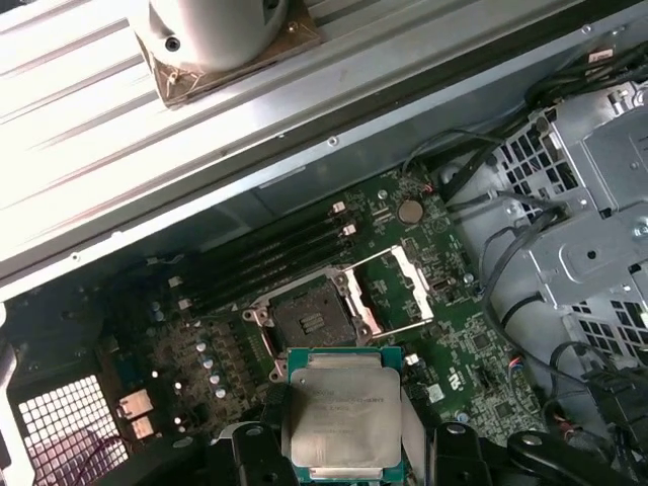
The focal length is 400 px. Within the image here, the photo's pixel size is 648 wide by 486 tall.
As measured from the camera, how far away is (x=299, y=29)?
1.213 feet

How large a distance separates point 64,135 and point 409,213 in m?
0.33

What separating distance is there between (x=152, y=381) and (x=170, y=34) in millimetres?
290

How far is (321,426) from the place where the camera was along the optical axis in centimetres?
15.5

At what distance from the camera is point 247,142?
0.37 metres

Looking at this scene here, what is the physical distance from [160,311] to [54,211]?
0.15 m

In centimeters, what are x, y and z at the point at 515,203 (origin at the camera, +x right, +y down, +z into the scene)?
(16.9, -3.9, 34.7)

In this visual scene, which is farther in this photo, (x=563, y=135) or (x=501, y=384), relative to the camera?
(x=501, y=384)

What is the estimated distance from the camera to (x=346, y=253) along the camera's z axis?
340 mm

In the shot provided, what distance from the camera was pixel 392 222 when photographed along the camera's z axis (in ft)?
1.12

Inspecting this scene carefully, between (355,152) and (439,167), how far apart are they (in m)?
0.14

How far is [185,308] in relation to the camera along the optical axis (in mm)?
325

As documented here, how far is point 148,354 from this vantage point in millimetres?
337

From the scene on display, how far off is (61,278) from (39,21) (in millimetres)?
308

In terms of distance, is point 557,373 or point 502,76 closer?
point 502,76

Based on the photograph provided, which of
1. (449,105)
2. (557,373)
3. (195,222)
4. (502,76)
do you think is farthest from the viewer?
(557,373)

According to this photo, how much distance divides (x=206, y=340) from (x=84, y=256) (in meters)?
0.16

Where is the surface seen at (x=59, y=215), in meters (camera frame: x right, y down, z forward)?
(-0.244, -0.030, 0.369)

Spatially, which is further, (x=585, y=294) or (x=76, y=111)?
(x=76, y=111)

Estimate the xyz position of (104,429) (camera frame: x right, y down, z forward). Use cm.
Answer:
(-15.5, 13.1, 28.5)

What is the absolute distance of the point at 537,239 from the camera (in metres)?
0.26

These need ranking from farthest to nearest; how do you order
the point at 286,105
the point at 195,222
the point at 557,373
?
1. the point at 286,105
2. the point at 557,373
3. the point at 195,222

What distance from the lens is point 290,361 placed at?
0.16m
